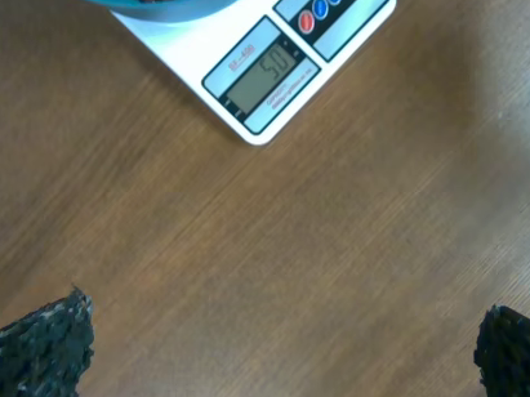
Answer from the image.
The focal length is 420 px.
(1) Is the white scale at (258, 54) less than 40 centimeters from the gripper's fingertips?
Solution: yes
